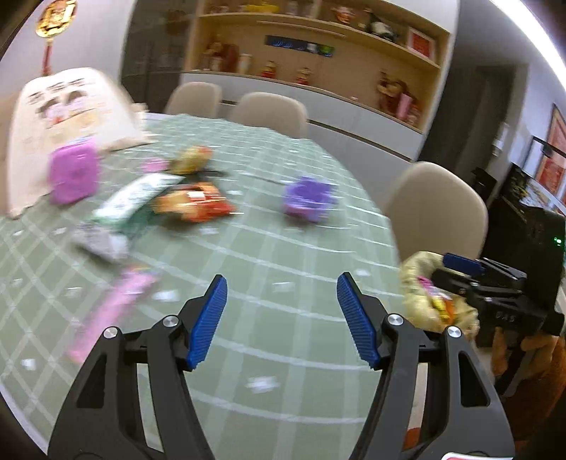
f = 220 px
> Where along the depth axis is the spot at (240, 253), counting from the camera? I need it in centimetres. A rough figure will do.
Approximately 23 centimetres.
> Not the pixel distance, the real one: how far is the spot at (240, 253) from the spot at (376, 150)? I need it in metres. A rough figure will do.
The distance is about 1.21 metres.
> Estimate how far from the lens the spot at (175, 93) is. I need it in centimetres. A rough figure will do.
It's 107 centimetres away.
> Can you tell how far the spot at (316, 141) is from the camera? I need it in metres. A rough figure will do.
Looks like 1.23 metres.
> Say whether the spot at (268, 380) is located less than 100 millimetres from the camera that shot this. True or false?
False.
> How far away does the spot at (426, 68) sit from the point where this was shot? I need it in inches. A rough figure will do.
Approximately 35 inches.
